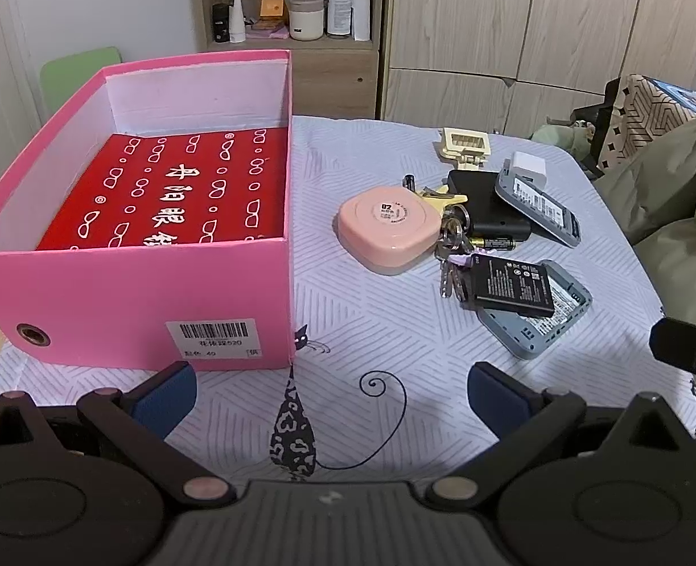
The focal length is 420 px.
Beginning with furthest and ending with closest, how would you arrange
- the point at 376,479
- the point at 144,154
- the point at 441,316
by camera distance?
1. the point at 144,154
2. the point at 441,316
3. the point at 376,479

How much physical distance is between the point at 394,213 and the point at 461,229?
0.214ft

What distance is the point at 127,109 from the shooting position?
38.8cm

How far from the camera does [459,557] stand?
4.7 centimetres

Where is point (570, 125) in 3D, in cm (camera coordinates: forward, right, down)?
(117.9, 73.1, -50.2)

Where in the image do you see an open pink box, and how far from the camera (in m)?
[127,308], 0.206 m

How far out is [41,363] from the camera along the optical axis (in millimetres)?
246

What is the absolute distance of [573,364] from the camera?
0.277m

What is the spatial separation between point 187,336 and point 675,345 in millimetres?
243

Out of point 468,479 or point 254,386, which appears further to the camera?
point 254,386

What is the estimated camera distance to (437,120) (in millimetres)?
1179

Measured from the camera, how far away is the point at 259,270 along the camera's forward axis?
0.195 m

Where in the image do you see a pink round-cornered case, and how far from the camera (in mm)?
[388,228], 321 mm

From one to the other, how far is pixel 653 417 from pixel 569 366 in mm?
231

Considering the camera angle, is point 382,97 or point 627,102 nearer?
point 627,102

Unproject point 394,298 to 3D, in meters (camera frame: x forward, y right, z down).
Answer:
(0.312, 0.034, 0.011)

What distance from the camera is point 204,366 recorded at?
251 mm

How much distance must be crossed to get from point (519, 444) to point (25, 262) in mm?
227

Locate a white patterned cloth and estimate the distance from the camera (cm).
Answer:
[377,348], 28.1 cm

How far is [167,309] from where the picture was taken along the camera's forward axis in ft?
0.682
